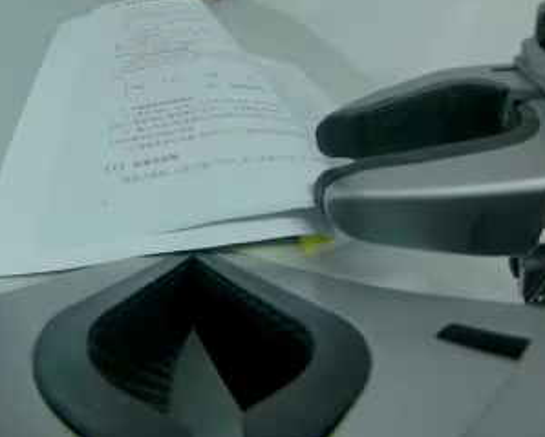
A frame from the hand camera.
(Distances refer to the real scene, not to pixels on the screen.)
What is the direct line distance between pixel (423, 280) and pixel (434, 103)? -> 0.148 meters
Estimate the true distance between pixel (350, 59) and pixel (50, 37). -> 0.825 meters
Estimate depth: pixel (423, 280). -> 0.225 meters
Of pixel (50, 37) and pixel (11, 181), which lies nearer to the camera? -> Pixel (11, 181)
From pixel (249, 44), how far is pixel (313, 108)? -> 0.196 meters
Give me the depth of pixel (434, 103). -> 0.124 meters
Compute the depth of pixel (313, 108) in camera coordinates. -> 0.291 meters
Is pixel (350, 59) more remote from the camera than pixel (249, 44)? Yes or no? -> Yes
